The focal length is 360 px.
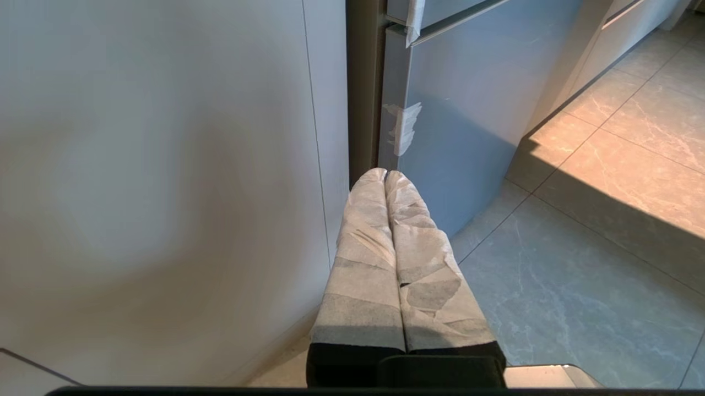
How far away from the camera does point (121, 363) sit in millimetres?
528

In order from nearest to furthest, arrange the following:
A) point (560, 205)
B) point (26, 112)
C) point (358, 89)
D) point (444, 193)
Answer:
point (26, 112) → point (358, 89) → point (444, 193) → point (560, 205)

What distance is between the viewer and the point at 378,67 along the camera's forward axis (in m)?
0.533

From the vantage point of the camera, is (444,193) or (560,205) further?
(560,205)

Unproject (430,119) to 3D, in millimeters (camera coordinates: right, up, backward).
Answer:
(137, 138, -611)

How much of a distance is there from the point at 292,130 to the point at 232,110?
105mm

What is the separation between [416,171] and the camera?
0.689m

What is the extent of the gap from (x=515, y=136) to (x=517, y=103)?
0.184m

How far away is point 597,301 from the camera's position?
105.6cm

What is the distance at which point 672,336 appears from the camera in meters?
0.989

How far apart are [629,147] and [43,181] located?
1.861m

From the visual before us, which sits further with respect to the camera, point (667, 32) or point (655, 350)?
point (667, 32)

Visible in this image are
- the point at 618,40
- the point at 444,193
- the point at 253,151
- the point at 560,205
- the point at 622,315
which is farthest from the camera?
the point at 618,40

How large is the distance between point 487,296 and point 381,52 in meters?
0.825

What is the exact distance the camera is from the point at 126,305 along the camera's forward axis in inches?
18.62

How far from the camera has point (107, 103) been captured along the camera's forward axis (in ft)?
1.064

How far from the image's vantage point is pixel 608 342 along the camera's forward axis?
0.980m

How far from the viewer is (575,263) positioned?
1.143 meters

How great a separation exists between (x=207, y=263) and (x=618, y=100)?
6.479ft

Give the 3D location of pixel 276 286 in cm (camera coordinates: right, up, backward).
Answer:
(-14.6, -17.3, -72.9)

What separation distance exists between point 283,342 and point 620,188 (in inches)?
51.95

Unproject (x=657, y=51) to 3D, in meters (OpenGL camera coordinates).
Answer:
(1.701, 0.819, -1.990)

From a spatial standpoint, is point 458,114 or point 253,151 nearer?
point 253,151
